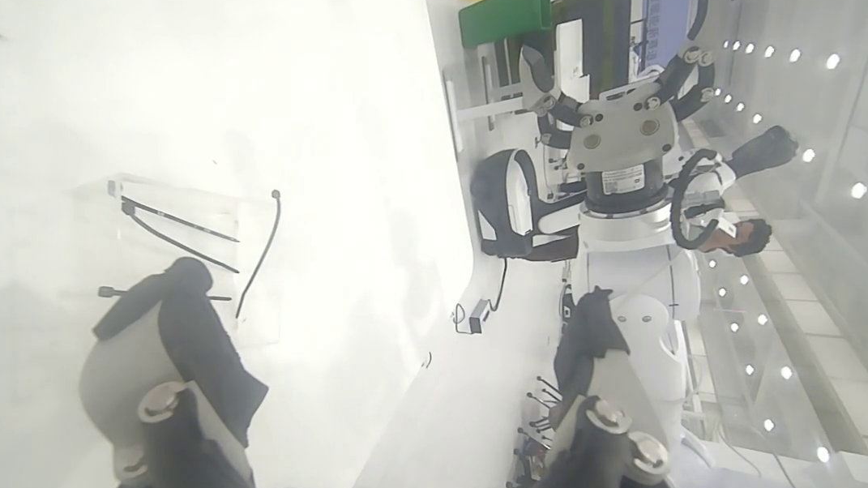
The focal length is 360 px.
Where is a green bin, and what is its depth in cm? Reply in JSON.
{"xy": [515, 10], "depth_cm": 200.3}
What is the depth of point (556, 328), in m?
5.562
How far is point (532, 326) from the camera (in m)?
4.248
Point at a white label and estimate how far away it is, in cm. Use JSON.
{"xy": [627, 180], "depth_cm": 29.6}
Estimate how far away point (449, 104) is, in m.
2.090
